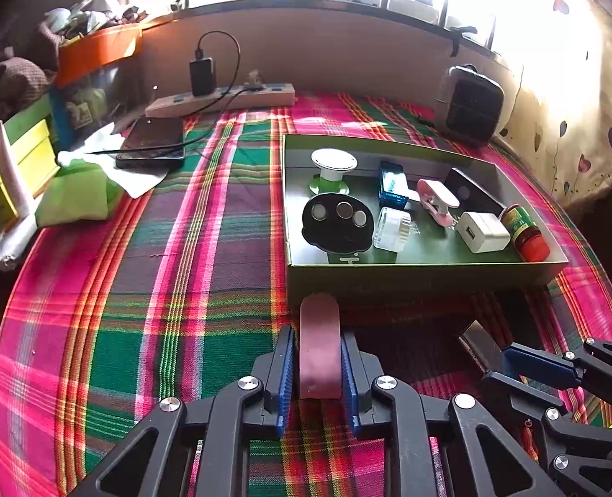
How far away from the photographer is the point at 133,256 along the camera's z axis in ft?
0.52

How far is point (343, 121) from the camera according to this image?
345 mm

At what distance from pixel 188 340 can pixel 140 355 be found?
0.03 metres

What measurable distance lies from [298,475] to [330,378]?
5.1cm

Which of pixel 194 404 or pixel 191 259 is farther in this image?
pixel 191 259

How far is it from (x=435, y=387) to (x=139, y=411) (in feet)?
0.52

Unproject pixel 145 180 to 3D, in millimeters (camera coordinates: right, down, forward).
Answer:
(-147, -65, 200)

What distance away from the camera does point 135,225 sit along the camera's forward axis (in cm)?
17.8

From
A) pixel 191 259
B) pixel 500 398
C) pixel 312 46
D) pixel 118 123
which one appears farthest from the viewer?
pixel 312 46

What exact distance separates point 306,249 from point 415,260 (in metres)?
0.08

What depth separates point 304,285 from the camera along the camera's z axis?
122 millimetres

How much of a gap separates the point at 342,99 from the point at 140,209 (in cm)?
41.3

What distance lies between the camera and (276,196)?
20.6cm

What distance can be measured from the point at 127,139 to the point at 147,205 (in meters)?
0.12

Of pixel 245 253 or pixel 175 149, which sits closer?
pixel 245 253

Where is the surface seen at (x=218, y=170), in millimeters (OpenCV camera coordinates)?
(-81, -74, 223)

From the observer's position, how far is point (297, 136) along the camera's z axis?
0.692 ft

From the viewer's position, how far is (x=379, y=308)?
0.467 ft

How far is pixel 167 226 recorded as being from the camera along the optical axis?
0.587 feet

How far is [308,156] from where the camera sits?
0.23 meters

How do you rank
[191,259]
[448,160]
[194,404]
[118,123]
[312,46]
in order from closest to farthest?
[194,404] → [191,259] → [448,160] → [118,123] → [312,46]

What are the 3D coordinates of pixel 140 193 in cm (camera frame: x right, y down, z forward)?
(-13.3, -4.6, 17.5)

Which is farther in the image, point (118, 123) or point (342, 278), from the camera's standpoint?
point (118, 123)
